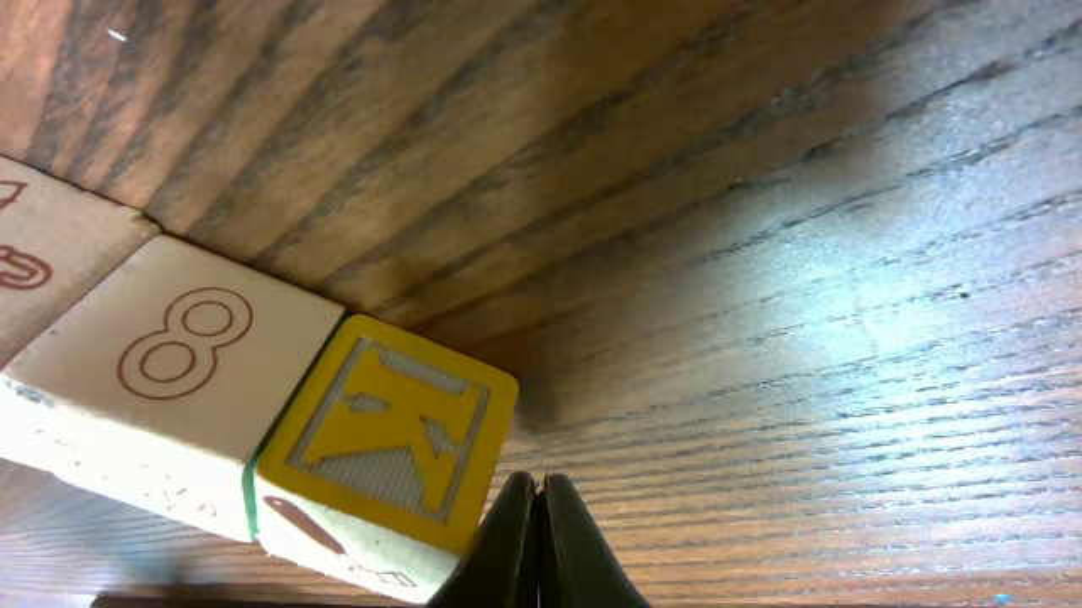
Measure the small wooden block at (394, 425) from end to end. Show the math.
Physical size ~ 3.7 cm
Opposite edges: (335, 574), (428, 342)
Size in pixels = sqrt((428 - 335)**2 + (574 - 342)**2) = 250 px
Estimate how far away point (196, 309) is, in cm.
7.7
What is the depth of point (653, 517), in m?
0.116
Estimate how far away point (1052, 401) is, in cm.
7.1
